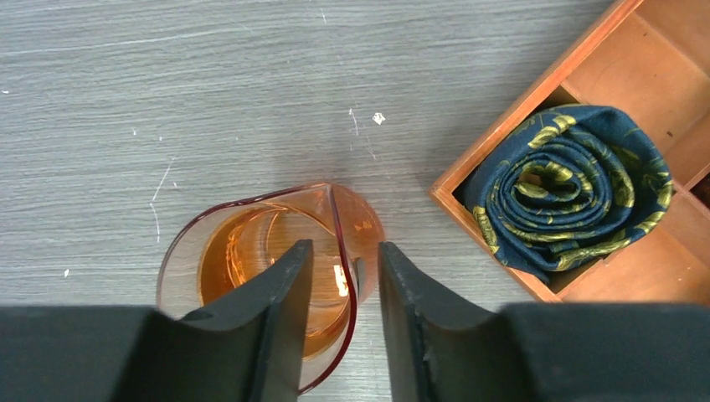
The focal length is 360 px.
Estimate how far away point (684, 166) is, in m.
0.195
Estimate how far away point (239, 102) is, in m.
0.254
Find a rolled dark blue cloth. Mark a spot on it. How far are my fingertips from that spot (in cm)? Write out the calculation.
Where the fingertips would meet: pixel (343, 249), depth ≈ 14.9 cm
Rolled dark blue cloth: pixel (569, 184), depth ≈ 19.6 cm
Ahead = object depth - fingertip depth = 19.6 - 14.9 = 4.7 cm
Right of the fingertips ≈ 12.2 cm
Down from the fingertips ≈ -2.9 cm
Distance = √(ahead² + right² + down²) = √(4.7² + 12.2² + (-2.9)²) = 13.4 cm
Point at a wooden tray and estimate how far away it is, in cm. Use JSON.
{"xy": [506, 126], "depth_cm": 19.0}
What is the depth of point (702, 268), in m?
0.222
